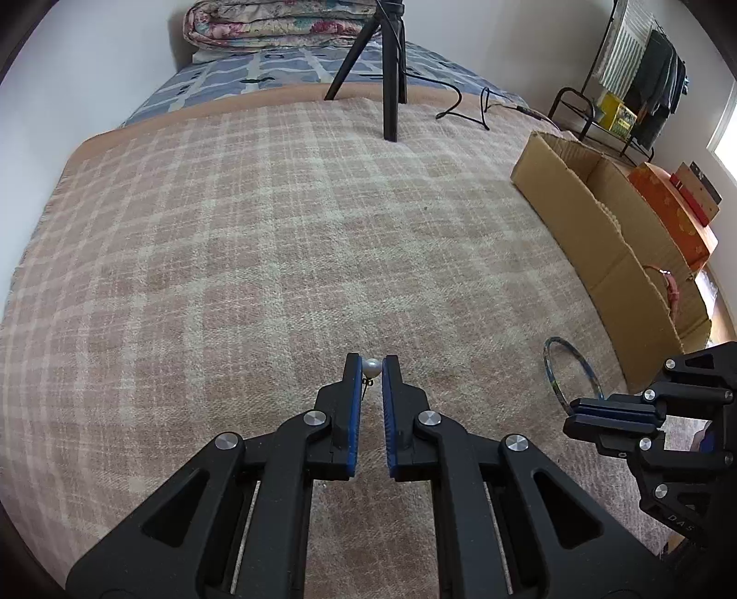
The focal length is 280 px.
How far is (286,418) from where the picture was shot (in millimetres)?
123

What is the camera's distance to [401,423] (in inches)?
3.08

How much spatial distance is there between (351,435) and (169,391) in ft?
0.36

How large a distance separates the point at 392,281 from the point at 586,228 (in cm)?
17.0

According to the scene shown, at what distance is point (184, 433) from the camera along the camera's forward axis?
0.11 metres

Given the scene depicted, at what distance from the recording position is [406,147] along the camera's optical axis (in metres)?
0.27

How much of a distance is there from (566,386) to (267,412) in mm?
180

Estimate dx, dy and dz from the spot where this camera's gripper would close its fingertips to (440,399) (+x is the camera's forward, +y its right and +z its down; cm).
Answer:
(0.7, 3.7, 2.2)

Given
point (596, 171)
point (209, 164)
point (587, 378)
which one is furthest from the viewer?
point (596, 171)

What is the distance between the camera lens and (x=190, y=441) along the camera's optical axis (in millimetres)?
106

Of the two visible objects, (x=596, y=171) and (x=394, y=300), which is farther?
(x=596, y=171)

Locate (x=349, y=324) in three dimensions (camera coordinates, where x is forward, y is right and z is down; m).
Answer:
(0.155, -0.011, 0.018)

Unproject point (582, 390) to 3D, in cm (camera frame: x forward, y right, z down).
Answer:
(14.6, 14.6, 6.9)

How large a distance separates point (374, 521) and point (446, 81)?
795 millimetres

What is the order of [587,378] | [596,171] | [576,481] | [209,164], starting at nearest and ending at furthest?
[576,481] < [587,378] < [209,164] < [596,171]

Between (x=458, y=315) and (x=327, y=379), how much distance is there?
8.6cm

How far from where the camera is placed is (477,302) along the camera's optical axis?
17.3 cm

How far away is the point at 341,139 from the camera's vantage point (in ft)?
0.87

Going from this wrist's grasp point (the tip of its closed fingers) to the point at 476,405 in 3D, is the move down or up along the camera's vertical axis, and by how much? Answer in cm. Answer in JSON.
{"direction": "down", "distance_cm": 2.7}

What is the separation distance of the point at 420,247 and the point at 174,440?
0.19 metres

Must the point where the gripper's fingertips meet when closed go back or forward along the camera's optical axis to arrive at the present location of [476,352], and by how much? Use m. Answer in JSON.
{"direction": "forward", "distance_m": 0.024}

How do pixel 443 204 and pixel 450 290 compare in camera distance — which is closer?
pixel 450 290

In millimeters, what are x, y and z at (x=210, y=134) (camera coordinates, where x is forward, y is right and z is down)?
(254, -184, -181)

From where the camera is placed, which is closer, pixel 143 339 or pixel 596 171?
pixel 143 339

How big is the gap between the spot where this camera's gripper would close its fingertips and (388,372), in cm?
2.8

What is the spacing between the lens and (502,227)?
0.716ft

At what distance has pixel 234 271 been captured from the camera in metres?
0.16
